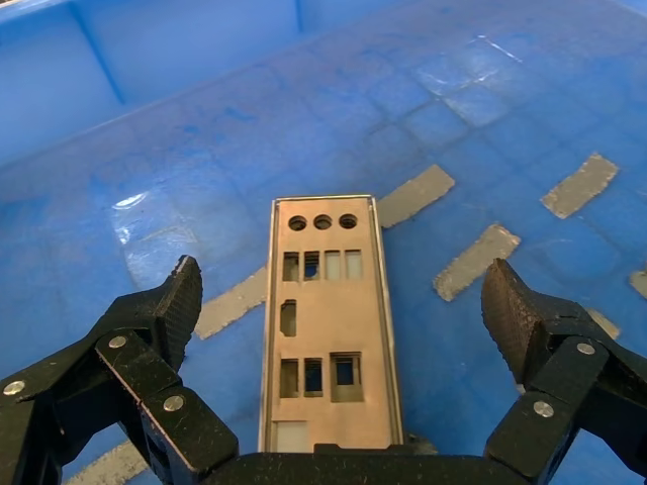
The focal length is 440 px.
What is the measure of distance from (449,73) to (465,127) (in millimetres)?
50

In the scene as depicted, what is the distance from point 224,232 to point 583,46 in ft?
0.850

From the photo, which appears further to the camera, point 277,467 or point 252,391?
point 252,391

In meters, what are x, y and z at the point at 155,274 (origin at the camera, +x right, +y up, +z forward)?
(-0.080, -0.015, 0.207)

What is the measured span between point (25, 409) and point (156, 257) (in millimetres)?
133

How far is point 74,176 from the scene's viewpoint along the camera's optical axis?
0.248m

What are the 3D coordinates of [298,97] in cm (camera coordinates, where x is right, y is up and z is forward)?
(-1.6, 9.0, 27.5)

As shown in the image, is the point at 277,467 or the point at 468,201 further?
the point at 468,201

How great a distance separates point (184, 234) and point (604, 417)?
18.5 centimetres

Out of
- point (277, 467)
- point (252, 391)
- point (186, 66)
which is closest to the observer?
point (277, 467)

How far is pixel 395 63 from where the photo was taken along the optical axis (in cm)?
28.9

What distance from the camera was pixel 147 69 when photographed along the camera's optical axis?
26.4 centimetres

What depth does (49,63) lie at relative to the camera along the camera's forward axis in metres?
0.236

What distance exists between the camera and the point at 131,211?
231 mm

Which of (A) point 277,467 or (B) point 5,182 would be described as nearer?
(A) point 277,467

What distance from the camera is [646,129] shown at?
0.793 ft

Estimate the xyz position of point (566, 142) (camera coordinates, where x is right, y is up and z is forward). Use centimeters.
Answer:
(13.3, 5.4, 24.0)

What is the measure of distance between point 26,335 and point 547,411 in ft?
0.680

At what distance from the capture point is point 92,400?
10.0cm

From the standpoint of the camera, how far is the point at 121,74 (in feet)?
0.848

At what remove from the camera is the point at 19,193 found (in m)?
0.244

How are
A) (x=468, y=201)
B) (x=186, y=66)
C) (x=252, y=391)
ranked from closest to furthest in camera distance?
(x=252, y=391) < (x=468, y=201) < (x=186, y=66)

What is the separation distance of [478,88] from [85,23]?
22.5 cm
